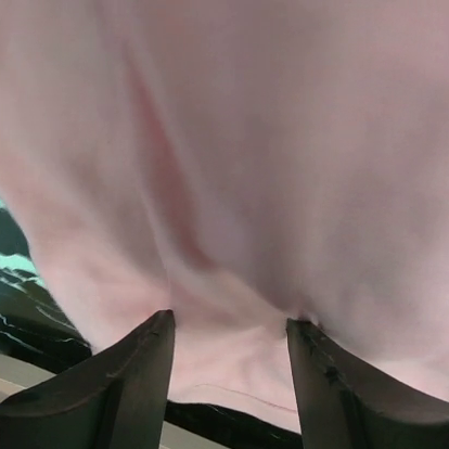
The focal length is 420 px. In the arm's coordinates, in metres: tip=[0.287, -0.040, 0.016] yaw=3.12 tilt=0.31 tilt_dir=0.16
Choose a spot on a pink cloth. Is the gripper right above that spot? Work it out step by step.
Pink cloth: pixel (359, 167)
Spot straight below the gripper: (232, 316)
Offset right in the image ≈ 0.028 m
Offset up in the image ≈ 0.064 m
Image right, in the arm's axes = (cos(yaw), sin(yaw)) = (cos(3.12), sin(3.12)) = (-1.000, 0.022)
Image up, in the arm's axes = (-sin(yaw), cos(yaw)) = (-0.022, -1.000)
Move = offset right * image right + offset up * image up = 0.028 * (-1.000, 0.022) + 0.064 * (-0.022, -1.000) = (-0.029, -0.063) m
Target = tip + move = (0.287, -0.040) + (-0.029, -0.063) = (0.258, -0.103) m
Length of the move = sqrt((-0.029)^2 + (-0.063)^2) = 0.069 m
Lined up (within 0.02 m)? 0.069 >= 0.02, so no
